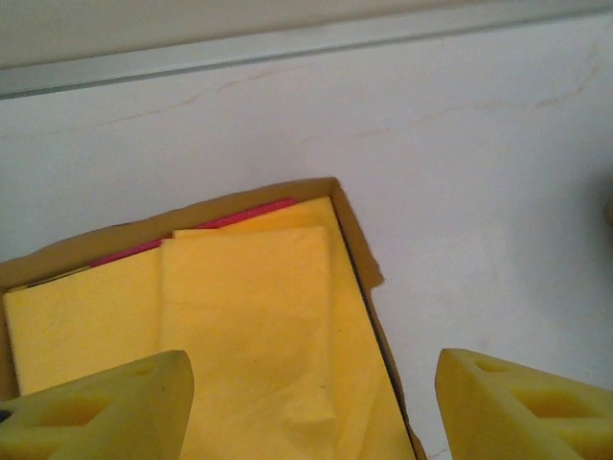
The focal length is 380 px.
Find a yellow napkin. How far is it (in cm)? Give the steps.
Location: (245, 297)
Edges: (162, 348), (329, 343)
Size in the image = √((329 − 162)² + (348 − 343)²) = 167 px
Real size ≈ 9.6 cm
Distance = focal length × real size ÷ size in the image = 380 × 9.6 ÷ 167 = 21.8 cm
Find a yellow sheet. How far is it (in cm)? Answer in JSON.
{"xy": [369, 430], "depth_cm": 20.4}
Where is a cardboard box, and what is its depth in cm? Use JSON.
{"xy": [69, 254], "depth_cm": 20.5}
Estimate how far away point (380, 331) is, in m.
0.223
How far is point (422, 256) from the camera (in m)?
0.246
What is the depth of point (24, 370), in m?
0.214
